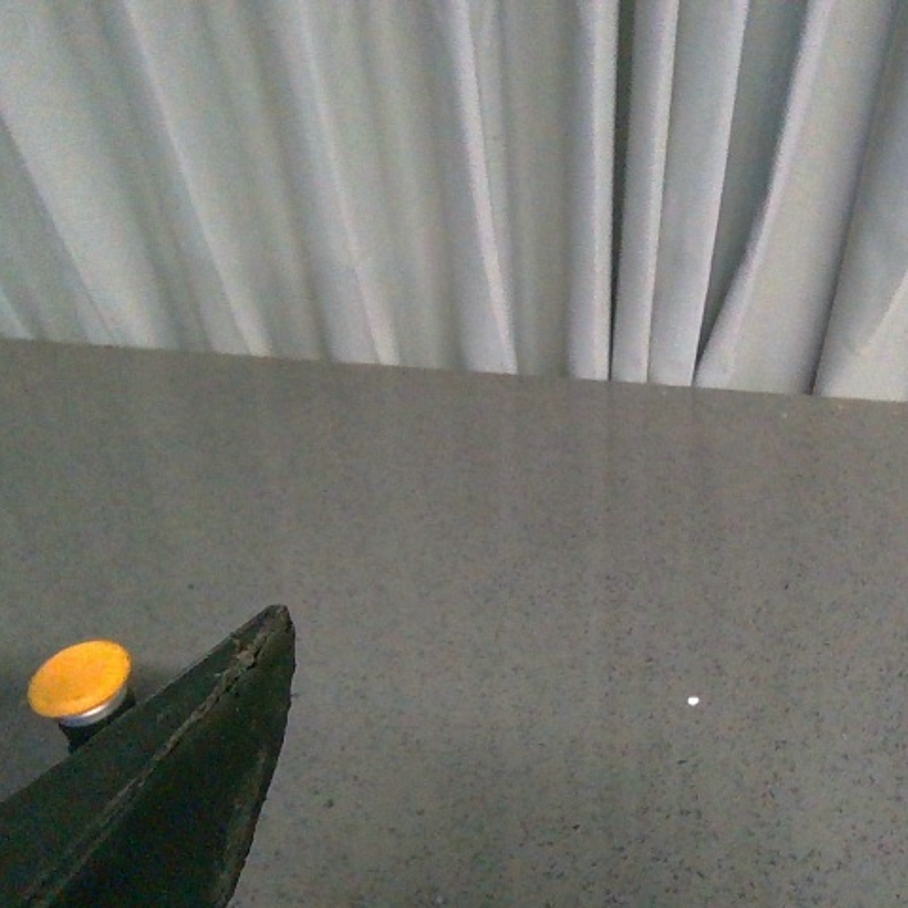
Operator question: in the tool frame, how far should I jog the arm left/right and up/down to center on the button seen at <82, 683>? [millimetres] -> left 199 mm, down 162 mm
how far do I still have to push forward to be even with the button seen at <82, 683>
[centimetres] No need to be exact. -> 14 cm
